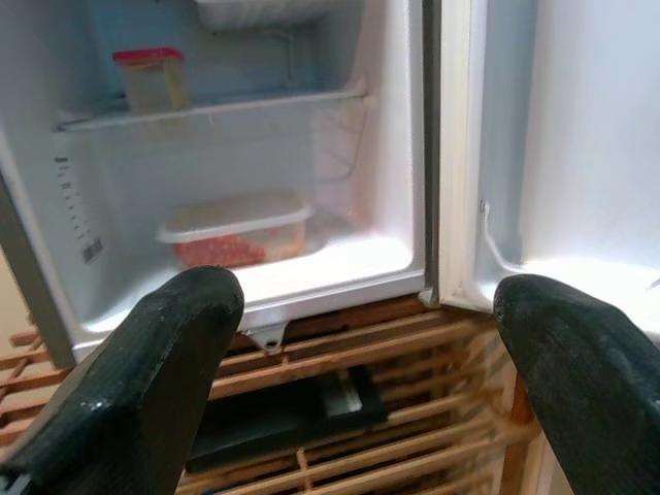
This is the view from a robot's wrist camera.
which is nearer, the spot at pixel (311,321) or the spot at pixel (435,433)
Reply in plain English.
Answer: When the spot at pixel (311,321) and the spot at pixel (435,433) are compared by distance to the camera, the closer is the spot at pixel (311,321).
How far from the spot at pixel (582,113) is the spot at pixel (463,75) (millimeters)? Reply in plain English.
Answer: distance from the spot at pixel (463,75) to the spot at pixel (582,113) is roughly 95 mm
What's the distance from my viewpoint to the spot at pixel (582,113) (millimeters)? Reply in plain English.
Answer: The estimated depth of the spot at pixel (582,113) from the camera is 306 mm.
Less than 40 mm between the lens and the spot at pixel (601,303)?
Answer: No
Has the spot at pixel (385,53) got more than 300 mm of space between it and the camera?
Answer: Yes
i need the depth for the spot at pixel (145,74)
I need it in millimeters. Reply in plain English.
Answer: The camera sees the spot at pixel (145,74) at a depth of 440 mm.
